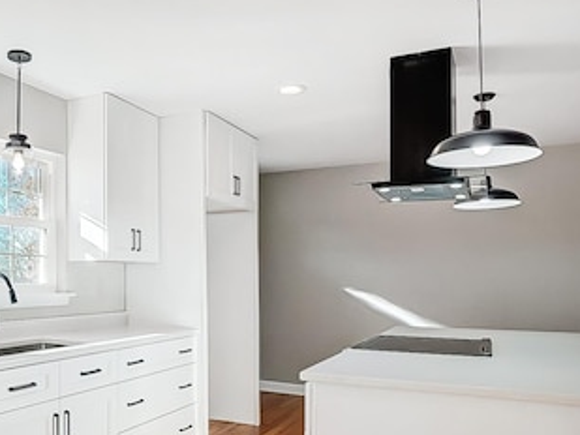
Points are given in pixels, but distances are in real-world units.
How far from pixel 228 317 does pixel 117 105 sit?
200 centimetres

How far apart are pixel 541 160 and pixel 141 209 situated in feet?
11.8

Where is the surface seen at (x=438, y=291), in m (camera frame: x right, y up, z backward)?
(1.33, -0.72, -5.46)

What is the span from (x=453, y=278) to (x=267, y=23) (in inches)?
139

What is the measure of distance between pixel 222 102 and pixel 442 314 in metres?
3.02

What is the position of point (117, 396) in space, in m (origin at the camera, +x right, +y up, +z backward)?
(-0.95, -0.99, -2.84)

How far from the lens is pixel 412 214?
18.3 ft

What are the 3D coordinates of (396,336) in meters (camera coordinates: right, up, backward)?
(0.57, -0.67, -3.15)

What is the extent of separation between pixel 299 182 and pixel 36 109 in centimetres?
321

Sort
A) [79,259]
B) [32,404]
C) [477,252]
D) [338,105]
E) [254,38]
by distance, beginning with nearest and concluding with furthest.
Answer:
[32,404] → [254,38] → [79,259] → [338,105] → [477,252]

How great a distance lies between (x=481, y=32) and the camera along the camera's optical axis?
288cm

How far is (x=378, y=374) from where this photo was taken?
2.03 meters

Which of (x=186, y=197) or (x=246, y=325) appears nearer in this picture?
(x=186, y=197)

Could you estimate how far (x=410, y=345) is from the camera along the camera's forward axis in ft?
9.13

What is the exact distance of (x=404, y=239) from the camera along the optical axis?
5597 mm

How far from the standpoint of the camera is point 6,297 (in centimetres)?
286

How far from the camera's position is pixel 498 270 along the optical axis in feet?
17.5

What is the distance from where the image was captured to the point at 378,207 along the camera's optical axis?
18.7 feet

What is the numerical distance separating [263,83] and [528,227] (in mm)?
3058

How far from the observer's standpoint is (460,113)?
4.29 m

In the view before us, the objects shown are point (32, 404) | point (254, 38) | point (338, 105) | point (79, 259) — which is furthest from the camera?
point (338, 105)

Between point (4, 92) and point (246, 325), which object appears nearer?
point (4, 92)

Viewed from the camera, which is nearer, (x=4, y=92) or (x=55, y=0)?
(x=55, y=0)
